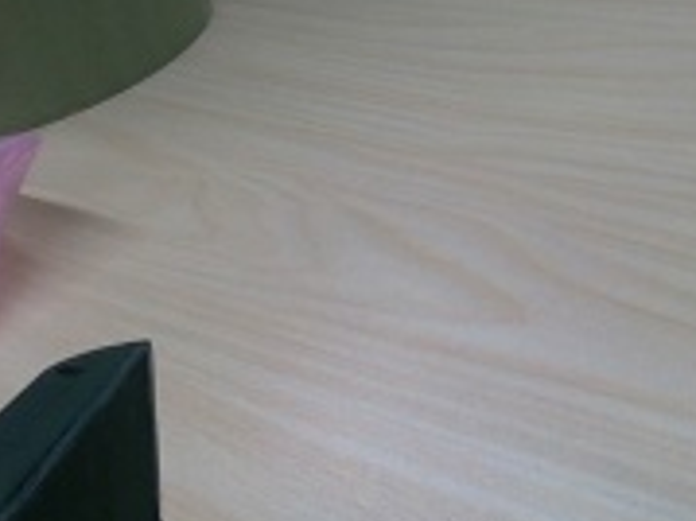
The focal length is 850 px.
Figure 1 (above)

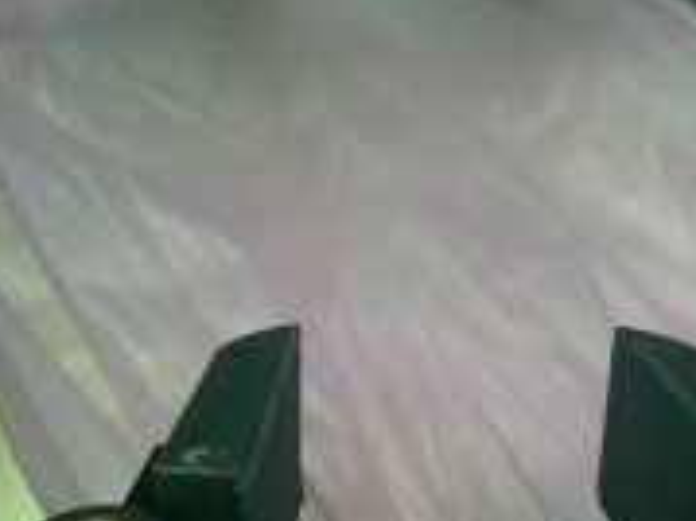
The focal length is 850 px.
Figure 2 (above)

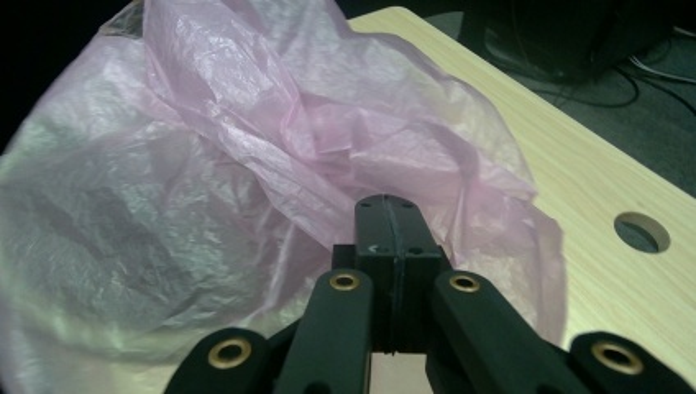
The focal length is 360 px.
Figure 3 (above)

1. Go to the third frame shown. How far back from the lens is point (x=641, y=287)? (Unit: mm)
324 millimeters
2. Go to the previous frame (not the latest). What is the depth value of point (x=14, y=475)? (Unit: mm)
349 millimeters
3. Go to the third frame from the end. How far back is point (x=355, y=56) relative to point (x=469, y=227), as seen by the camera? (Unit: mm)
98 millimeters
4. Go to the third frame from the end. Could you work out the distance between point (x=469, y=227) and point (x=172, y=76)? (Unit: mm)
169 millimeters
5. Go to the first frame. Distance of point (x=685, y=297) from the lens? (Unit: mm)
185 millimeters
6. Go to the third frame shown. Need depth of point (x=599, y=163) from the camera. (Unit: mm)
417 millimeters
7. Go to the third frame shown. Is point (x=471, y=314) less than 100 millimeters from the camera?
yes
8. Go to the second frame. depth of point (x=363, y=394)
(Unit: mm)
348 millimeters
